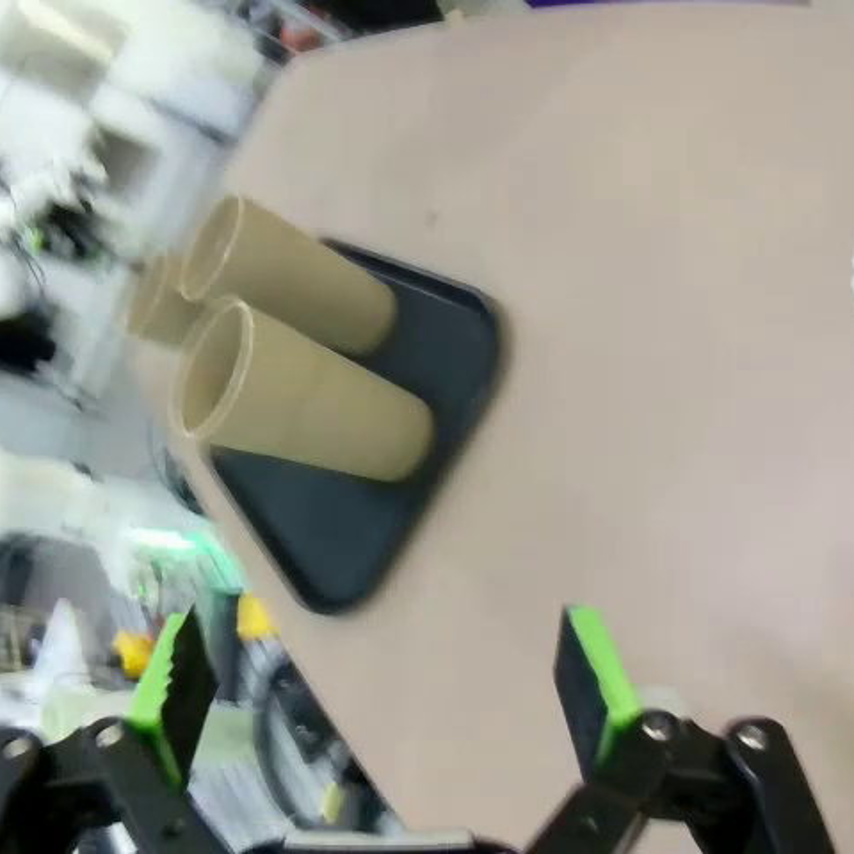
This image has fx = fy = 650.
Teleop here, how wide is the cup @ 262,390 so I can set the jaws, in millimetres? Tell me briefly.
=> The cup @ 262,390: about 72 millimetres.
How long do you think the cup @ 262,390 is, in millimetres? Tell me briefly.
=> around 169 millimetres
